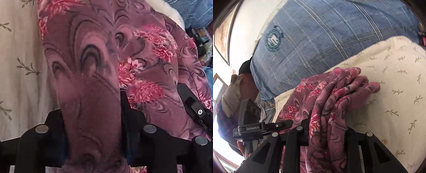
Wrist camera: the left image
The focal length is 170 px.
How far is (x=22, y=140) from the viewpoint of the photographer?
0.241 feet

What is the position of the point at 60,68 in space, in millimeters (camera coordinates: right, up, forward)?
(-27, 10, 97)

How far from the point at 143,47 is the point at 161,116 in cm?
5.8

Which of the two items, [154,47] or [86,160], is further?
[154,47]

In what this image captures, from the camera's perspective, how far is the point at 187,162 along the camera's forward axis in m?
0.073

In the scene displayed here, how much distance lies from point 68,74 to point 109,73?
2.3cm

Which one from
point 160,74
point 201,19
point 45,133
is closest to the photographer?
point 45,133

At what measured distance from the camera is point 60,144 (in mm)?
80

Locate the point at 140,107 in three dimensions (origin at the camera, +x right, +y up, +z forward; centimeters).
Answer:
(2.5, -1.6, 12.5)

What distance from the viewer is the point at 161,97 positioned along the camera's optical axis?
0.132 m

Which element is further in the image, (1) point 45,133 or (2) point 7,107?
(2) point 7,107

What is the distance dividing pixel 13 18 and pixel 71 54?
83 millimetres

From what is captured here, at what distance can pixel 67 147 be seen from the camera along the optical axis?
0.089 metres

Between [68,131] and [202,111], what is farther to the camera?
[202,111]

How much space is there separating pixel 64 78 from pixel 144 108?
0.063m

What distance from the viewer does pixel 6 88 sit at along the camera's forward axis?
0.407 ft

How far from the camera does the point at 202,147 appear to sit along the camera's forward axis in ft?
0.229

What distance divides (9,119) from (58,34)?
0.272 ft

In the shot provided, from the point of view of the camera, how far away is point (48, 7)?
0.101m

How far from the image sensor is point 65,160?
91 millimetres

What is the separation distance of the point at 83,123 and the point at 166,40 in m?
0.113

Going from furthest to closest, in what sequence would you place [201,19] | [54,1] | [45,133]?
1. [201,19]
2. [54,1]
3. [45,133]

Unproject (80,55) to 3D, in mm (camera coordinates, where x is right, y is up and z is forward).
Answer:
(-15, 17, 96)
